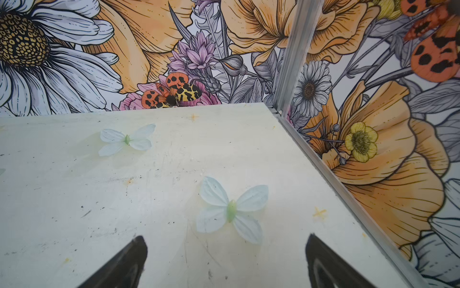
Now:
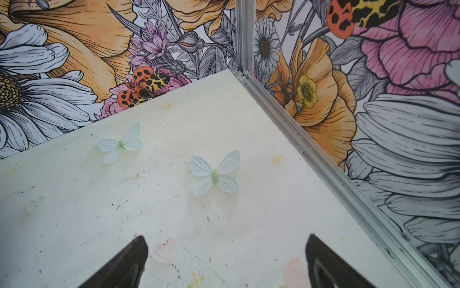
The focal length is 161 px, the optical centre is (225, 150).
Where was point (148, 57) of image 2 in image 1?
[188, 65]
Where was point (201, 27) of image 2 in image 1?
[249, 54]
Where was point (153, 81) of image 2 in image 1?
[184, 91]
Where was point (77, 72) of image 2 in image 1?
[113, 55]
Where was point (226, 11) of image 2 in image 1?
[276, 48]
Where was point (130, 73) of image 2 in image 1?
[165, 74]
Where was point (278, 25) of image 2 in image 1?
[334, 68]
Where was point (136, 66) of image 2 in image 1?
[173, 70]
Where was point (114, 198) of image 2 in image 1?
[88, 199]
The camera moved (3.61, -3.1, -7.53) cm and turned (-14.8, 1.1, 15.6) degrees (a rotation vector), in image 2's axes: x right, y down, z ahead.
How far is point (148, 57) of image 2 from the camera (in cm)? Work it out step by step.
In image 1: (188, 65)
Lens distortion: small, but non-square pixels can throw off triangulation
Depth ≈ 39.7 cm
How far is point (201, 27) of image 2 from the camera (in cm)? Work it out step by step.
In image 1: (249, 54)
Lens distortion: small, but non-square pixels can throw off triangulation
Depth ≈ 39.8 cm
